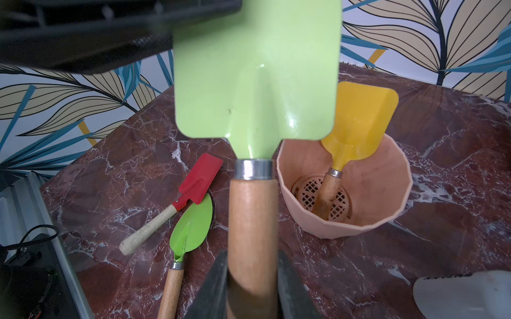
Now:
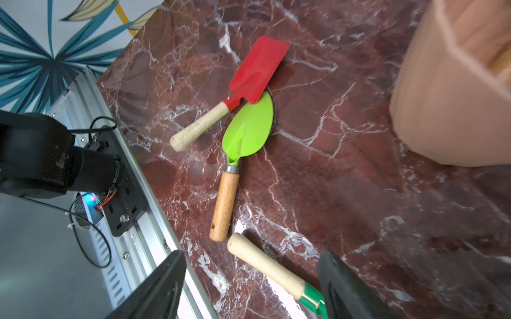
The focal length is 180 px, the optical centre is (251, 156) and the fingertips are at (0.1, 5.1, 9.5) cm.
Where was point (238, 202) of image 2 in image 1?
[183, 298]
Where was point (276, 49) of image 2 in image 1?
[214, 162]
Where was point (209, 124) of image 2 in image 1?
[158, 225]
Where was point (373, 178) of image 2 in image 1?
[286, 256]
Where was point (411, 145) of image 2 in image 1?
[302, 228]
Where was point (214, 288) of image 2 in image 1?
out of view
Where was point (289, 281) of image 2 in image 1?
out of view
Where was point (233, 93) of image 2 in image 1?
[181, 196]
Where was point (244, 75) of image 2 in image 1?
[190, 181]
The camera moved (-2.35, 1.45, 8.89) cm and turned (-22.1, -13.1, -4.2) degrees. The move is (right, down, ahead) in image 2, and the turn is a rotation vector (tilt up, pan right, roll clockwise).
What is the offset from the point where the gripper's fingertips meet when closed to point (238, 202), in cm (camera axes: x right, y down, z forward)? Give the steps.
Same point in image 1: (183, 298)
Lens distortion: small
With the camera's turn undone = (183, 298) rotated by (22.1, 13.1, 4.2) degrees = (229, 201)
Parallax in x = 229 - 238 = -9 px, too small to triangulate
Depth ~ 24.1 cm
Right of the camera ~ -1.7 cm
Down from the camera ~ 5.8 cm
From the fingertips = (right, down, depth) - fingertips = (-1.7, 5.8, 24.1) - (0.1, 5.1, 9.5) = (-1.8, 0.7, 14.6) cm
If I closed now, would that point be between the fingertips? no
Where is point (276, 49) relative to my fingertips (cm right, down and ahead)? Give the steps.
Same point in image 1: (214, 162)
Lens distortion: small, but non-square pixels can throw off triangulation
Depth ~ 25.7 cm
Right of the camera ~ 3.6 cm
Down from the camera ~ -14.3 cm
From the fingertips = (right, down, depth) - fingertips = (3.6, -14.3, 25.7) - (0.1, 5.1, 9.5) = (3.5, -19.4, 16.2) cm
If I closed now, would that point be between the fingertips? no
